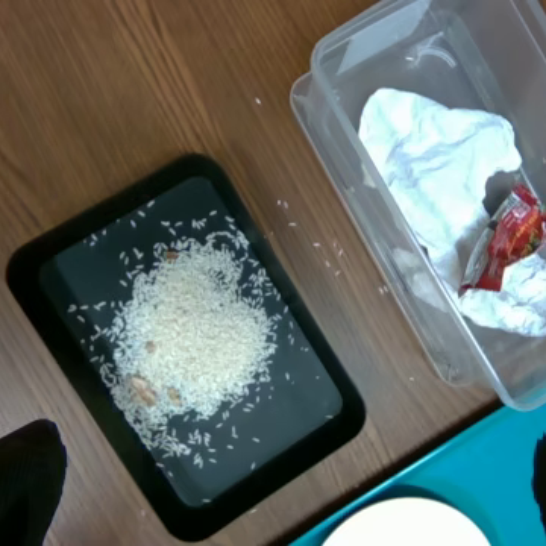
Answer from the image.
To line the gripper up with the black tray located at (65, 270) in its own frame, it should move 19.8 cm left and 10.4 cm down.
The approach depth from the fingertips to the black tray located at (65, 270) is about 29.7 cm.
